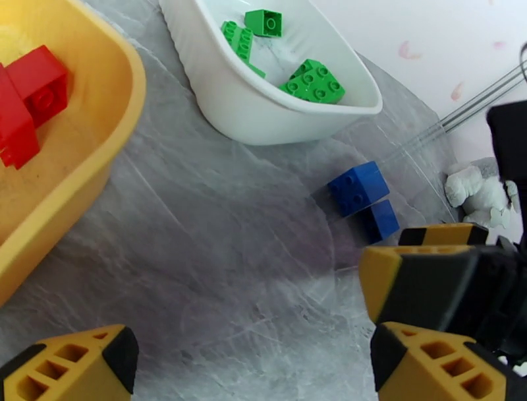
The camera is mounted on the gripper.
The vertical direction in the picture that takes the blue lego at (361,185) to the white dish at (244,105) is up.
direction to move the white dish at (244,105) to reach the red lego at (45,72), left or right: left
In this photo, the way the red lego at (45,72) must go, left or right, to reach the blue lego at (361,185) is right.
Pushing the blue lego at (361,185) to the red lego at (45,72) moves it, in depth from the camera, closer
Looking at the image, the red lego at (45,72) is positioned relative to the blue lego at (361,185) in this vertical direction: up.
